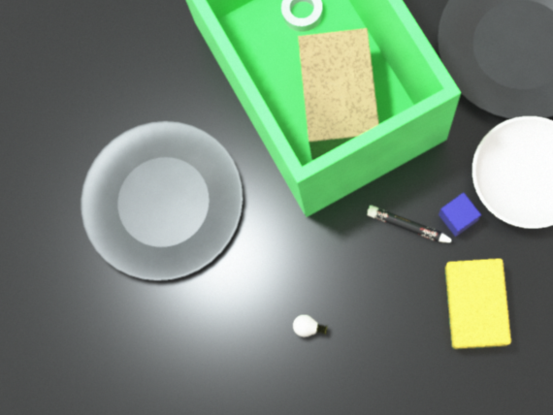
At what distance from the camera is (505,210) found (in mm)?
1139

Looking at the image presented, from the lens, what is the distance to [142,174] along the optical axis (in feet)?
3.927

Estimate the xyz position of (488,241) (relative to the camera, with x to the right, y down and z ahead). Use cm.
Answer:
(25.7, 4.2, 114.4)

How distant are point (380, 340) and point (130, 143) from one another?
39.7 centimetres

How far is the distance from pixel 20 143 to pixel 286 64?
357mm

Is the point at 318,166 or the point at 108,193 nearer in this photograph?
the point at 318,166

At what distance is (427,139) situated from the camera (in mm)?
1123

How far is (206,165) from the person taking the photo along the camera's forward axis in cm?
118.7

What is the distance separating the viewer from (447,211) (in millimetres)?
1122

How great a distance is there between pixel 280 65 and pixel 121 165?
23.9 centimetres

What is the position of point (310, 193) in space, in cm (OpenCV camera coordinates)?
(3.9, -1.6, 107.6)

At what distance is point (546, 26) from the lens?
1.195 meters

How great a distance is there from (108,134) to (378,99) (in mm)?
348

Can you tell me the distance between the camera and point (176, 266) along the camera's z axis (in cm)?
115.7

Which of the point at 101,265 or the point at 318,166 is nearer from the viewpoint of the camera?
the point at 318,166

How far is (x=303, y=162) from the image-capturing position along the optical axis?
1183 millimetres

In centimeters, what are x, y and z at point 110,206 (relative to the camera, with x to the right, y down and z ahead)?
(-20.8, -0.2, 118.7)

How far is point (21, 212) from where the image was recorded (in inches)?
47.39

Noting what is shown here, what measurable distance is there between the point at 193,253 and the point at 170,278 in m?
0.042

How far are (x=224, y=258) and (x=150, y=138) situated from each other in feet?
0.591
